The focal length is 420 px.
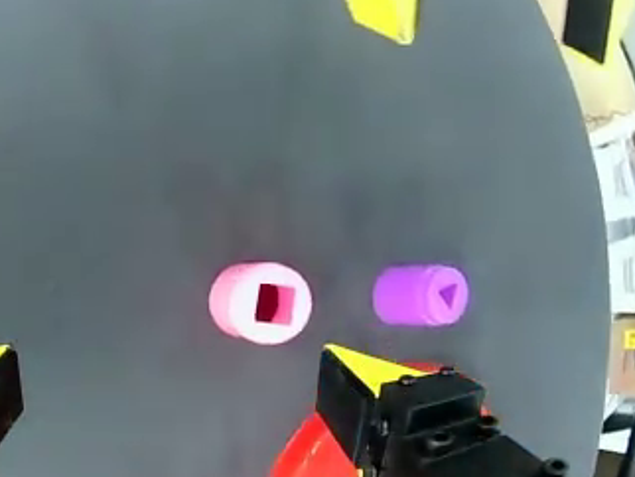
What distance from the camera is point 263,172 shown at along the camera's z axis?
23.9cm

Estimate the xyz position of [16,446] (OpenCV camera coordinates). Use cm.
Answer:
(-15.2, 12.2, 16.4)

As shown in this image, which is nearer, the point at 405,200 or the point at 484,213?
the point at 405,200

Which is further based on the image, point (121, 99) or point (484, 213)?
point (484, 213)

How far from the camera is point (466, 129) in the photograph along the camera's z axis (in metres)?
0.311

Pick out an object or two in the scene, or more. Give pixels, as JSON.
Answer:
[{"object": "pink cylinder", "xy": [261, 302]}]

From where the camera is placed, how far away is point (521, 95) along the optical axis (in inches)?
13.83

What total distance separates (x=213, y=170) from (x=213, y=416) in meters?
0.139

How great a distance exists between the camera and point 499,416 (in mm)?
294

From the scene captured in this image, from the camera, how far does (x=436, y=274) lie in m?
0.217

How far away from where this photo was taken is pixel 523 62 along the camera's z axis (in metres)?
0.365

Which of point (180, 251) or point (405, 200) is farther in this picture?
point (405, 200)

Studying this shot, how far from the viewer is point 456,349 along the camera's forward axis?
0.915 ft

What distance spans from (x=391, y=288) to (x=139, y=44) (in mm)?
212

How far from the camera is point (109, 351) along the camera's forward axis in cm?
19.3

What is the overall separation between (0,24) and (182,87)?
134 mm

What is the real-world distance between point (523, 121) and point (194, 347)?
335 millimetres

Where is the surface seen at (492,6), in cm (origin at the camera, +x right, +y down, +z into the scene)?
(20.3, -22.7, 36.4)
